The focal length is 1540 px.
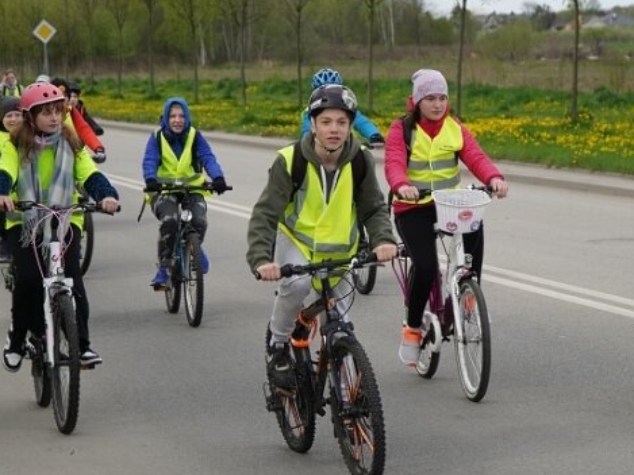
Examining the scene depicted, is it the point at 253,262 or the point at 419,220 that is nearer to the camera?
the point at 253,262

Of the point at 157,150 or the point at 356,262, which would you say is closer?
the point at 356,262

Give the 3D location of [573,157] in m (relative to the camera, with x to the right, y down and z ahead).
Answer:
(3.84, -1.20, 22.87)

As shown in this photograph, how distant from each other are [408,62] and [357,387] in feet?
228

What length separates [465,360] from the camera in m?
7.98

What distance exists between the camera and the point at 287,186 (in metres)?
6.48

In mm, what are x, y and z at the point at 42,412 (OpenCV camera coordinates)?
(-1428, 911, 8079)

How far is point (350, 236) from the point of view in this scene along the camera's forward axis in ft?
21.7

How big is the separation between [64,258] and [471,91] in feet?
121

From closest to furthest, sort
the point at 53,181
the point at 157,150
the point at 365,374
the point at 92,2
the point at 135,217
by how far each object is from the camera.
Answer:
the point at 365,374
the point at 53,181
the point at 157,150
the point at 135,217
the point at 92,2

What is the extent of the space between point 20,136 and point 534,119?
2604 cm

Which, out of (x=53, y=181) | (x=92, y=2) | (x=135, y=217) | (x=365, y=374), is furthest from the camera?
(x=92, y=2)

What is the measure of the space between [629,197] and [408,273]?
11.0m

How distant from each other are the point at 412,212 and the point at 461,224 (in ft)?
1.89

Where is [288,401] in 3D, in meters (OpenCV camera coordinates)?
(-0.13, 0.74, 6.94)

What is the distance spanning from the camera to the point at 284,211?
21.5 ft

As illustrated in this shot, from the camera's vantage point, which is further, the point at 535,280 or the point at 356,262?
the point at 535,280

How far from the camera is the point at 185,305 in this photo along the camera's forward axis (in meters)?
10.9

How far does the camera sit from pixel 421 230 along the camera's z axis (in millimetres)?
8298

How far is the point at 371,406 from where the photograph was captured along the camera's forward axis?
234 inches

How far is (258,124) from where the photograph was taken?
36360 millimetres

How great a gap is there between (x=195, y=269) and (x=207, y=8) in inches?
2180

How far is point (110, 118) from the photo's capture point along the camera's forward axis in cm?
4650
